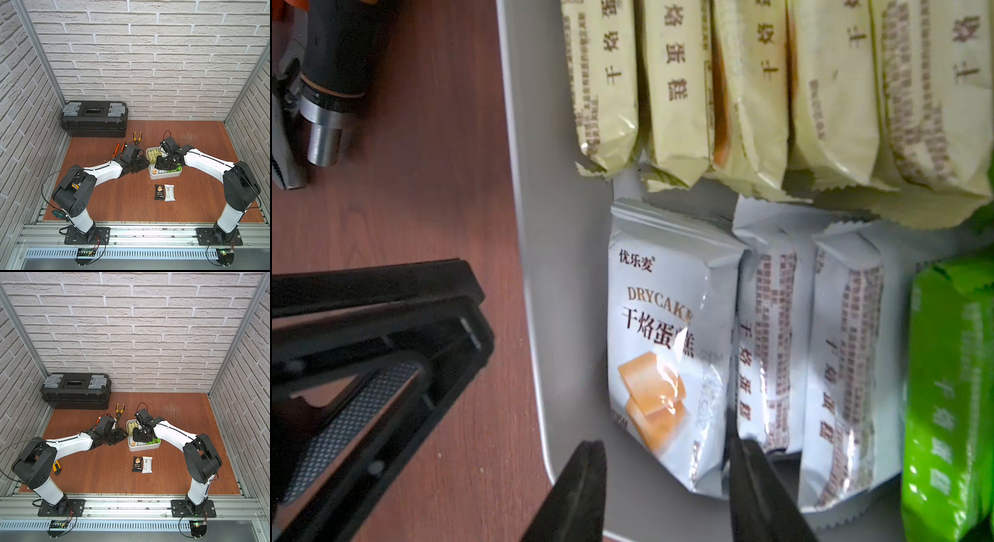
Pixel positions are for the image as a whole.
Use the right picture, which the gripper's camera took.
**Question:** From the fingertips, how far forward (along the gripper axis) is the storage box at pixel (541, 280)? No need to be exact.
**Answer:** About 4cm.

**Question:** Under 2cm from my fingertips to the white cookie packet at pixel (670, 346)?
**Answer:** No.

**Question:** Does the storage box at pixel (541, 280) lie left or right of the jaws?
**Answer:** Left.

